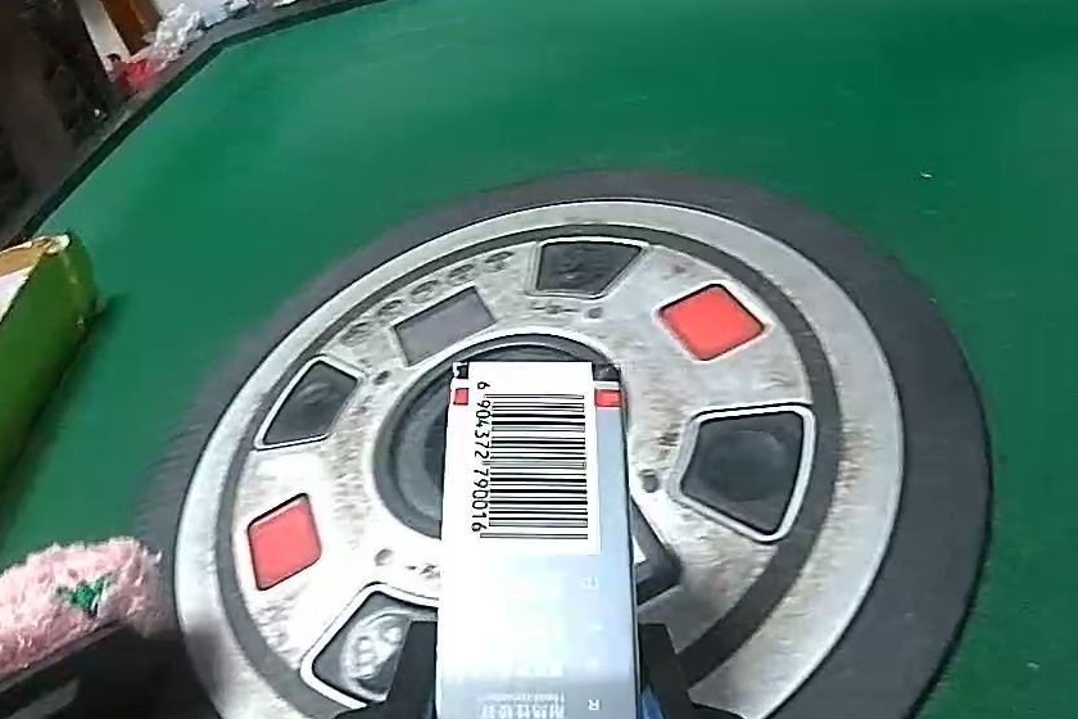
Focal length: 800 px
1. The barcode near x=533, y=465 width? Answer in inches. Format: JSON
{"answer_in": 0.7}
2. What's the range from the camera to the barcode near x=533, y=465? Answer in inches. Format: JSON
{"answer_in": 4.7}
